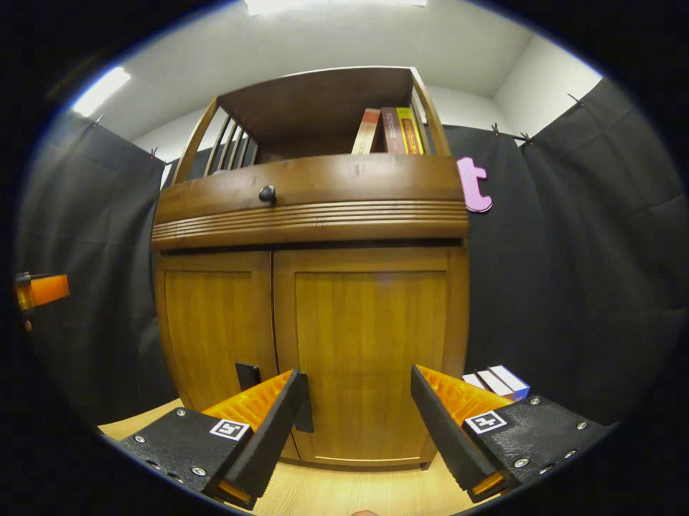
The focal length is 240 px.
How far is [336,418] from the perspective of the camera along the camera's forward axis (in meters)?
0.285

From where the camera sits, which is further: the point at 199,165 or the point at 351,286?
the point at 199,165

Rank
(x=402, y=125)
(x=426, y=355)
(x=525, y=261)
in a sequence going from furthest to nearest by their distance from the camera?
1. (x=525, y=261)
2. (x=402, y=125)
3. (x=426, y=355)

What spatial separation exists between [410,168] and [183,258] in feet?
1.350

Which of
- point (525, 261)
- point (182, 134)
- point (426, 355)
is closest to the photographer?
point (426, 355)

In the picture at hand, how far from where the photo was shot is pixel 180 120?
1080 millimetres

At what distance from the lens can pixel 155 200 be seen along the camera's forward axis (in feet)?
2.958

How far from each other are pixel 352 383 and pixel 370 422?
0.096 m

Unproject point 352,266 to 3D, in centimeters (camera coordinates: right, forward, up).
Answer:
(1.0, 30.3, -1.3)

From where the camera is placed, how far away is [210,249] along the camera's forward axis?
0.335 metres

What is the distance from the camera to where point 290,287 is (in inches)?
12.30

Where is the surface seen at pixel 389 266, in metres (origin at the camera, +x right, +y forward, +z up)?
(0.059, 0.298, -0.012)

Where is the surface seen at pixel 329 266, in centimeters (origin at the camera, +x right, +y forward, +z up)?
(-2.1, 30.7, -1.4)

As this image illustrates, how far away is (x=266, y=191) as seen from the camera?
0.302 meters

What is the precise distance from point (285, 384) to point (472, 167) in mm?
1113

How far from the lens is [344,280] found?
0.307 m

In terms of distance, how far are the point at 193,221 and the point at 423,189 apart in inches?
14.64

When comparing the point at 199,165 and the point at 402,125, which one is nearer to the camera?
the point at 402,125

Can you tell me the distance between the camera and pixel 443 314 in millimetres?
283

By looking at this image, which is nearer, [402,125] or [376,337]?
[376,337]

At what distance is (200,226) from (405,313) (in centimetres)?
35.1

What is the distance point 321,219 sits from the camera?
11.81 inches

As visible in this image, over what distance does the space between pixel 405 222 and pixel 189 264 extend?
0.359 metres
